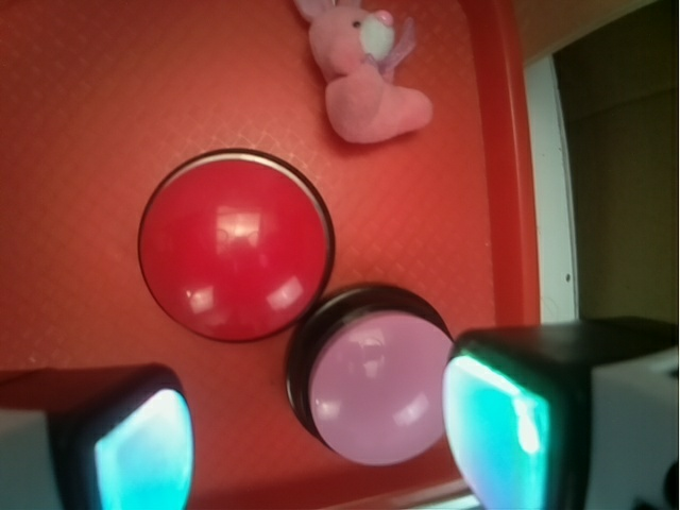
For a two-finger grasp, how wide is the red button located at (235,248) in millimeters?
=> Maybe 78 mm.
